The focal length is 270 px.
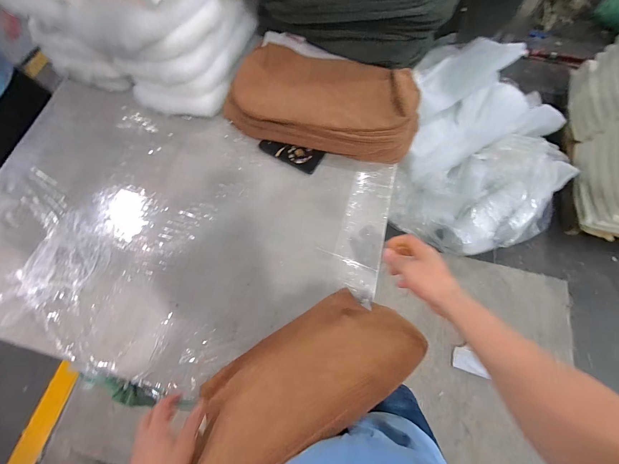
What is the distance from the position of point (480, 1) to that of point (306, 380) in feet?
5.394

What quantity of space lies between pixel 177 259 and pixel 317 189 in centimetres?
36.7

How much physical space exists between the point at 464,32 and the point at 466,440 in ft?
5.917

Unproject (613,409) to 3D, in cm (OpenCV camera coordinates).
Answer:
(27.8, 16.2, 25.1)

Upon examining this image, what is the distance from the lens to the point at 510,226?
46.31 inches

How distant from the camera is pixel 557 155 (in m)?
1.230

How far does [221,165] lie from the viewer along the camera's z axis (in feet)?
2.318

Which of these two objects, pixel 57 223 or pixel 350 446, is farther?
pixel 57 223

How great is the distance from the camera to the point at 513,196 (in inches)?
44.96

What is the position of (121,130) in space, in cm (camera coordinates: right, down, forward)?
(-50.0, -27.1, 73.2)

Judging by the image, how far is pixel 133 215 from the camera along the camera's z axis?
0.663 meters

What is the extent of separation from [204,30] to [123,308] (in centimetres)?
65.2

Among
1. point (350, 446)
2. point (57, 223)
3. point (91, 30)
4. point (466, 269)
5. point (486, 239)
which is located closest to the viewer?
point (350, 446)

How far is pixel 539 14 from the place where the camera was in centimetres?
169.9

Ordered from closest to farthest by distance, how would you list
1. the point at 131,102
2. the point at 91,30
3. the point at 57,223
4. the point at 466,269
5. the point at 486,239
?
the point at 91,30 < the point at 57,223 < the point at 131,102 < the point at 486,239 < the point at 466,269

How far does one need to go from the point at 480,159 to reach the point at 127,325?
1.366m

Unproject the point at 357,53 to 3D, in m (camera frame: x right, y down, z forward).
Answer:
(0.130, -0.480, 0.740)

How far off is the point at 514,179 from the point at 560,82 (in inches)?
38.49

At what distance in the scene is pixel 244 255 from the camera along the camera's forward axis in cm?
63.7

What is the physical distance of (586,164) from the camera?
1.335 metres

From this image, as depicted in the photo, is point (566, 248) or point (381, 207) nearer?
point (381, 207)

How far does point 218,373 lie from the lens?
55.0 centimetres
